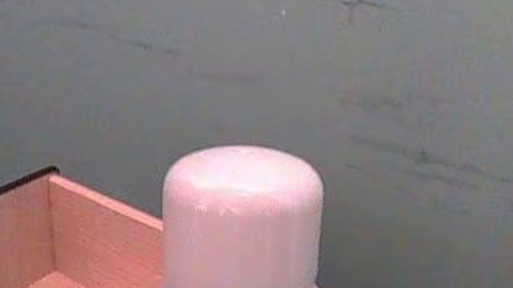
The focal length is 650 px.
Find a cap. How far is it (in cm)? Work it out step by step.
Location: (241, 205)
Edge pixels: (164, 225), (320, 225)
Apparent size = 320 - 164 = 156 px
Actual size ≈ 3.0 cm
Depth = focal length · actual size / apparent size = 650 · 3.0 / 156 = 12.5 cm
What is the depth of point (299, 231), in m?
0.12
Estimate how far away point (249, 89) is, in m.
0.32
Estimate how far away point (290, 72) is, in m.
0.30
